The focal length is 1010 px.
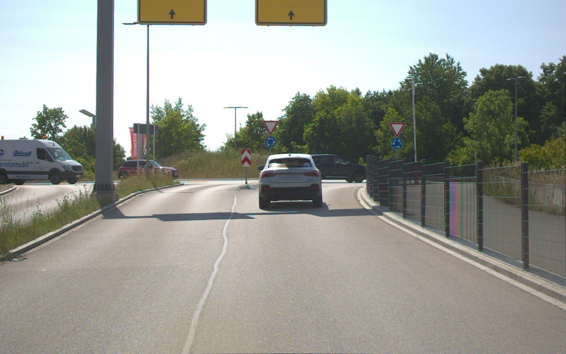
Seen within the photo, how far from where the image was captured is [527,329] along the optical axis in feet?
29.8

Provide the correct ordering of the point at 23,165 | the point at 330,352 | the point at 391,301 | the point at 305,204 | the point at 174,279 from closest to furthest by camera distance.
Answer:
the point at 330,352, the point at 391,301, the point at 174,279, the point at 305,204, the point at 23,165

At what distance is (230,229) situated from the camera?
21.4 m

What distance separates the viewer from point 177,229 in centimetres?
2166

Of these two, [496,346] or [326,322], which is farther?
[326,322]

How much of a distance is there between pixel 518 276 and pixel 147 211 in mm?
17168

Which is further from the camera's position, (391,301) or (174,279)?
(174,279)

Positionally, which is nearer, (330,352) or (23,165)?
(330,352)

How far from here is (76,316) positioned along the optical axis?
32.9ft

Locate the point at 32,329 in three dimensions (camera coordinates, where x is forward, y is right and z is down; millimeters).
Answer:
(9297, -2290, 1421)

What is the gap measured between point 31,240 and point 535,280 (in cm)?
993

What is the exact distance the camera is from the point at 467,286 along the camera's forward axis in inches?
466

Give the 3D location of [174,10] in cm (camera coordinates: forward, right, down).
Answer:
(3359, -353, -537)

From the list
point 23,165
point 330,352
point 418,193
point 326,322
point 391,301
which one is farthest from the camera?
point 23,165

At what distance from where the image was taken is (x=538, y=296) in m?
11.0

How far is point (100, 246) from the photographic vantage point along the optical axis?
18.2 m

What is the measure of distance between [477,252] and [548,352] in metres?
7.32

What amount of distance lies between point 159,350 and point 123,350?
0.96ft

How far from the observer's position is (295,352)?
8.05 meters

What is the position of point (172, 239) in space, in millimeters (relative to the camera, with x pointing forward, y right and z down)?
(19316, -2087, 1261)

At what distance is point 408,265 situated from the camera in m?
14.3

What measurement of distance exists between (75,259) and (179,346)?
8113 millimetres

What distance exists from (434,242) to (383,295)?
6594 millimetres
